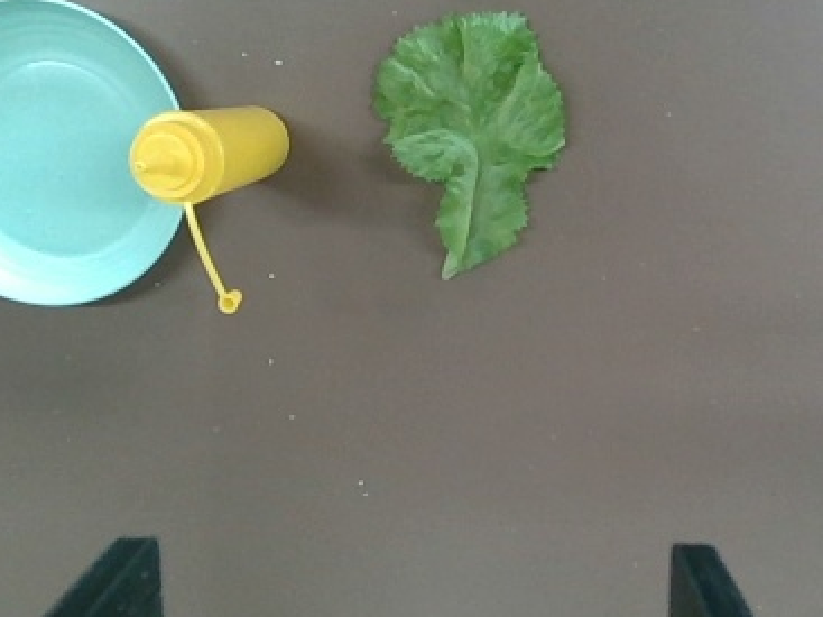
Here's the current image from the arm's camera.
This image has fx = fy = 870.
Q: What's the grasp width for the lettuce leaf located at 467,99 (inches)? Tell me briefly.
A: The lettuce leaf located at 467,99 is roughly 4.2 inches across.
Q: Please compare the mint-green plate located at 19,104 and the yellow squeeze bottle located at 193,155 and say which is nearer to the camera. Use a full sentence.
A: Comparing the mint-green plate located at 19,104 and the yellow squeeze bottle located at 193,155, the smaller distance from the camera belongs to the yellow squeeze bottle.
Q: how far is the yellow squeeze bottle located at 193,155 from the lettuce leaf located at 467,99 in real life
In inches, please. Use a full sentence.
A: Measured point to point, the lettuce leaf located at 467,99 and the yellow squeeze bottle located at 193,155 are 7.5 inches apart.
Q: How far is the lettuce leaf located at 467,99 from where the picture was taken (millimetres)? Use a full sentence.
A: Seen from the camera, the lettuce leaf located at 467,99 lies at a depth of 552 millimetres.
